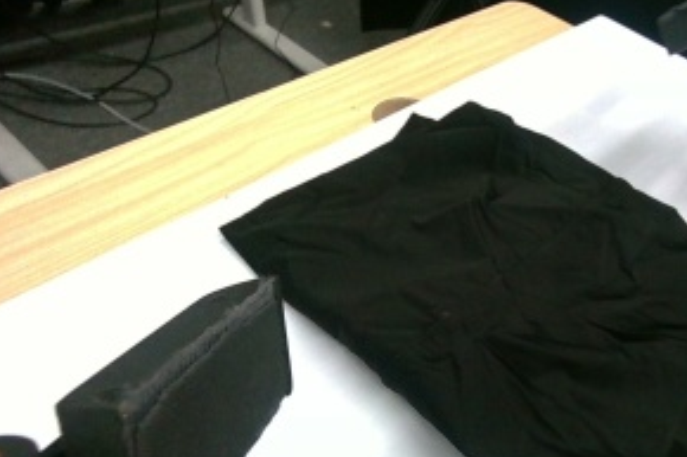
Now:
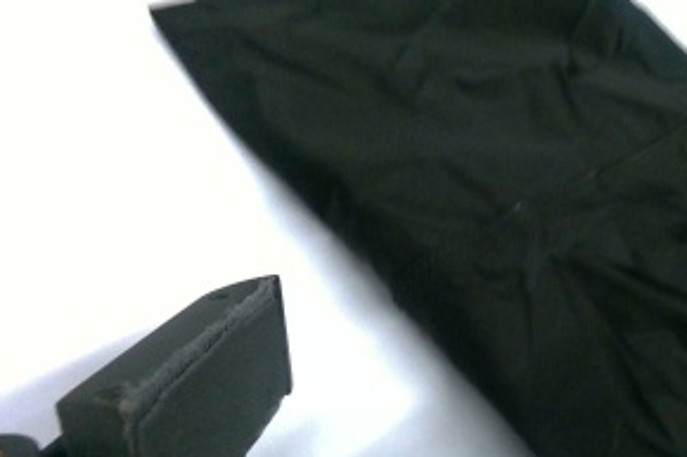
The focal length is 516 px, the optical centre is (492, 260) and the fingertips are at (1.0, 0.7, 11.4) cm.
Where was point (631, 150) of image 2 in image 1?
[539, 244]
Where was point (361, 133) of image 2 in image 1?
[353, 280]
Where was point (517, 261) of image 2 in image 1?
[448, 348]
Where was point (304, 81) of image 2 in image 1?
[315, 254]
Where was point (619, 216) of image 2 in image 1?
[519, 301]
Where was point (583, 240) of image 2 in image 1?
[496, 323]
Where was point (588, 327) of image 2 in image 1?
[499, 379]
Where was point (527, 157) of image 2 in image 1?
[459, 271]
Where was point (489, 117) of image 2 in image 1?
[435, 246]
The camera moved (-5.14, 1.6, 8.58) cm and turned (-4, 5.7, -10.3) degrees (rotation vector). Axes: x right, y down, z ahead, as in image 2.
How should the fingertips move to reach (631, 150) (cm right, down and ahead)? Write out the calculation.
Same point in image 1: (539, 244)
Lens distortion: small
With the camera's turn undone = (539, 244) rotated by (4, -5.7, 10.3) degrees = (493, 212)
Shift in x = 493 − 631 = -138 px
Pixels from centre = 493 − 492 = 1 px
Depth = (focal length × move right − pixels from centre × move ahead) ÷ shift = (516 × (-5.14) − 1 × 8.58) ÷ (-138) = (-2652.24 − 8.58) ÷ (-138) = -2660.82 ÷ (-138) = 19.3 cm
Right of the camera = (x − centre x) × depth ÷ focal length = (631 − 492) × 19.3 ÷ 516 = 5.2 cm
Down from the camera = (y − centre y) × depth ÷ focal length = (150 − 260) × 19.3 ÷ 516 = -4.1 cm
Offset = (right, down, depth) − fingertips = (5.2, -4.1, 19.3) − (1.0, 0.7, 11.4) = (4.2, -4.8, 7.9) cm
Would closing now pinch that exact spot? no
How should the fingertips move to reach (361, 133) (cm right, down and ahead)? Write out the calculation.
Same point in image 1: (353, 280)
Lens distortion: small
With the camera's turn undone = (353, 280) rotated by (4, -5.7, 10.3) degrees = (298, 213)
Shift in y = 213 − 133 = 80 px
Pixels from centre = 213 − 260 = -47 px
Depth = (focal length × move down − pixels from centre × move ahead) ÷ shift = (516 × 1.6 − (-47) × 8.58) ÷ 80 = (825.6 − (-403.26)) ÷ 80 = 1228.86 ÷ 80 = 15.4 cm
Right of the camera = (x − centre x) × depth ÷ focal length = (361 − 492) × 15.4 ÷ 516 = -3.9 cm
Down from the camera = (y − centre y) × depth ÷ focal length = (133 − 260) × 15.4 ÷ 516 = -3.8 cm
Offset = (right, down, depth) − fingertips = (-3.9, -3.8, 15.4) − (1.0, 0.7, 11.4) = (-4.9, -4.5, 4.0) cm
Would closing now pinch that exact spot? no
